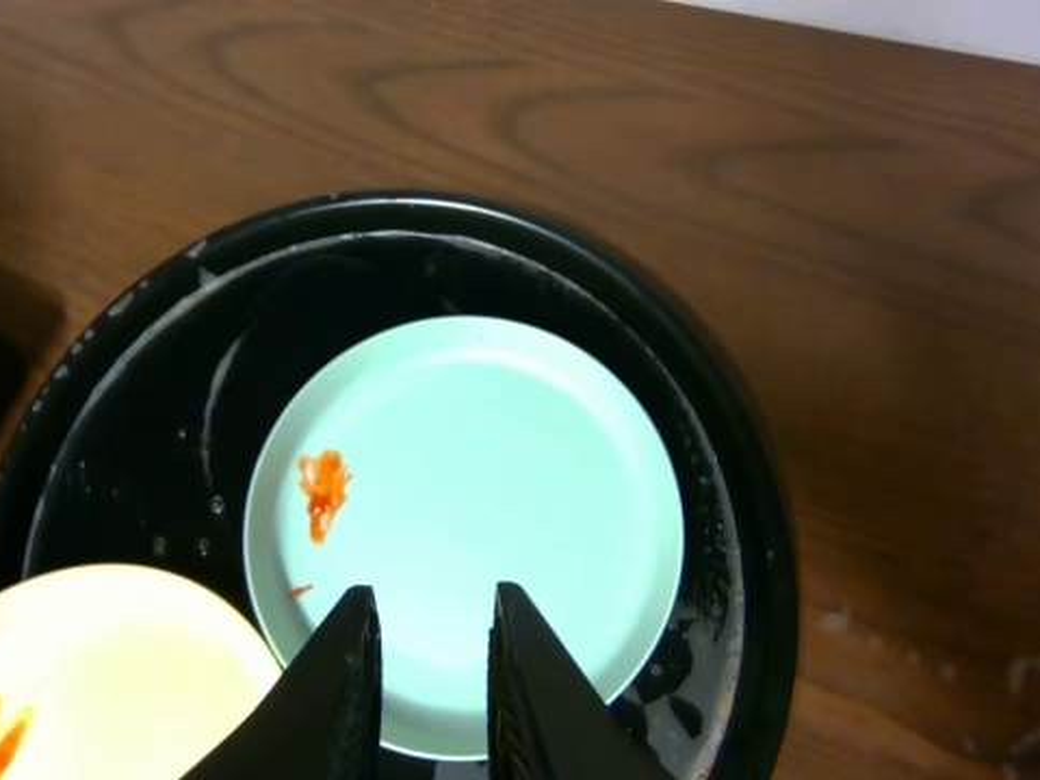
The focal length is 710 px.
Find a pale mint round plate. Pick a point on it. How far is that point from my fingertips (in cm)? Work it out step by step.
Where the fingertips would meet: pixel (423, 645), depth ≈ 9.5 cm
Pale mint round plate: pixel (490, 434), depth ≈ 32.1 cm
Ahead = object depth - fingertip depth = 32.1 - 9.5 = 22.6 cm
Right of the fingertips ≈ 3.0 cm
Down from the fingertips ≈ -1.3 cm
Straight-line distance = √(ahead² + right² + down²) = √(22.6² + 3.0² + (-1.3)²) = 22.8 cm
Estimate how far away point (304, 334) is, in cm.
35.9
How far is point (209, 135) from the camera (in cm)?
42.2
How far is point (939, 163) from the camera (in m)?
0.342
